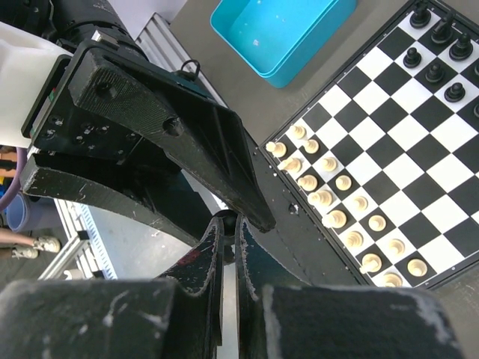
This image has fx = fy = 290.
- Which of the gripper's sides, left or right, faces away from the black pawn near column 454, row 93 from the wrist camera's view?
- Left
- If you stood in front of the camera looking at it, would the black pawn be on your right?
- No
